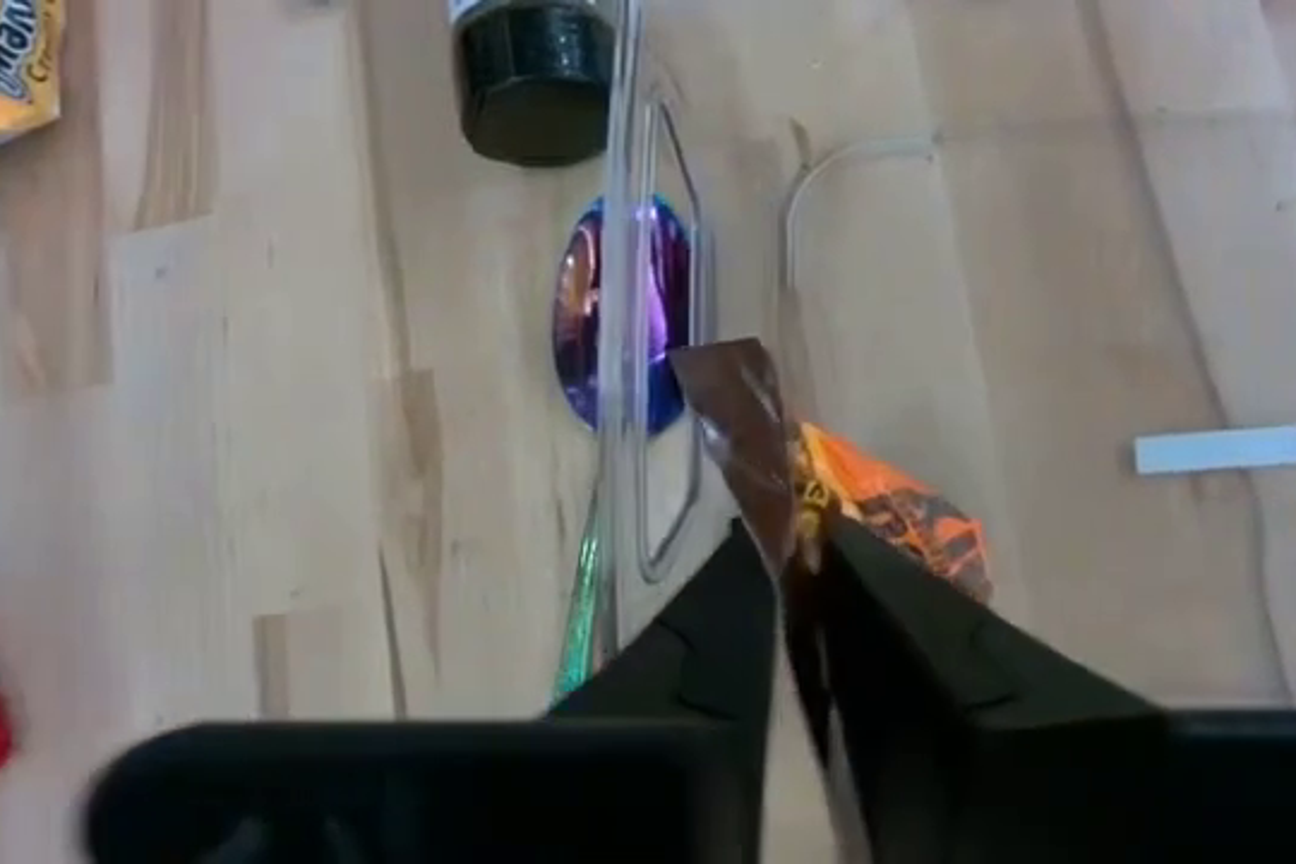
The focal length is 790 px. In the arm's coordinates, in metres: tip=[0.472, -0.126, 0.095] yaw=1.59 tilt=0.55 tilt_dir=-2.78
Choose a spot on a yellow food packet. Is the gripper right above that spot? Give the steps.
Yellow food packet: at (25, 80)
Spot straight below the gripper: (814, 559)
Gap right in the image ≈ -0.249 m
Gap up in the image ≈ 0.143 m
Image right, in the arm's axes = (cos(yaw), sin(yaw)) = (cos(1.59), sin(1.59)) = (-0.019, 1.000)
Image up, in the arm's axes = (-sin(yaw), cos(yaw)) = (-1.000, -0.019)
Move = gap right · image right + gap up · image up = -0.249 · (-0.019, 1.000) + 0.143 · (-1.000, -0.019) = (-0.138, -0.252) m
Goal = tip + move = (0.472, -0.126) + (-0.138, -0.252) = (0.334, -0.378) m
Distance to move = √((-0.138)² + (-0.252)²) = 0.287 m
Lined up (within 0.02 m)? 0.287 ≥ 0.02, so no
